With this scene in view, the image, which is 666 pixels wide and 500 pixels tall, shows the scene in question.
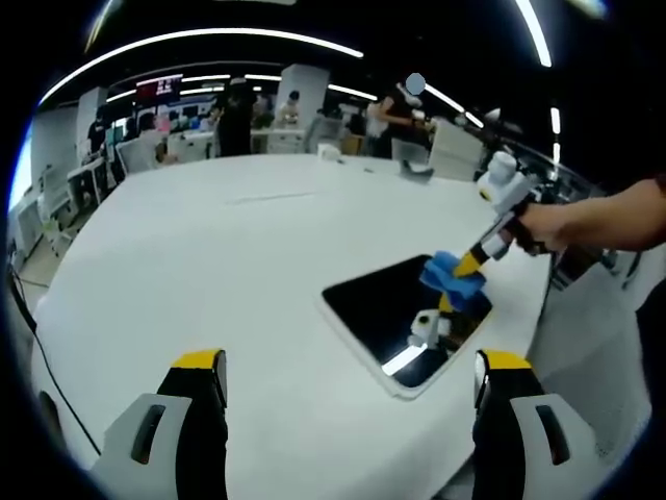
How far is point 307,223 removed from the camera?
16.69 inches

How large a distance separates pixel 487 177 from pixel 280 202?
1.399ft

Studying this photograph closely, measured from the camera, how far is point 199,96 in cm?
316.2

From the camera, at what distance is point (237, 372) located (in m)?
0.164

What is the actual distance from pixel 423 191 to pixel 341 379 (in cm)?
82.4

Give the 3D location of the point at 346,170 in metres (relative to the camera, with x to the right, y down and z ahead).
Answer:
(0.008, -0.356, 0.891)

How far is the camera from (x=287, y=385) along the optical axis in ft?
0.544

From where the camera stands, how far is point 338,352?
0.206 m

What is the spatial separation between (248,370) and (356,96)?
5.639 metres

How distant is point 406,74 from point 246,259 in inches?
214.76

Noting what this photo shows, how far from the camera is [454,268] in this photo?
0.314 meters

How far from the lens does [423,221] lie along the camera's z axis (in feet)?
1.790

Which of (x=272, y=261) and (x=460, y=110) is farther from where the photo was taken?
(x=460, y=110)

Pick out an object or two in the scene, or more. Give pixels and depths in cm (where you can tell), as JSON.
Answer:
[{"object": "white table", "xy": [208, 250], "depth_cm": 30.0}, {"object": "mirror", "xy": [377, 305]}, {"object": "blue cleaning cloth", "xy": [450, 273], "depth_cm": 31.3}]

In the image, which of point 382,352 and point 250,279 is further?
point 250,279

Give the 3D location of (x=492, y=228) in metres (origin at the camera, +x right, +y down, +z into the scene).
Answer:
(0.233, -0.040, 0.289)

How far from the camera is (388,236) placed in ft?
1.413

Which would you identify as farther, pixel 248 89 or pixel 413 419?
pixel 248 89
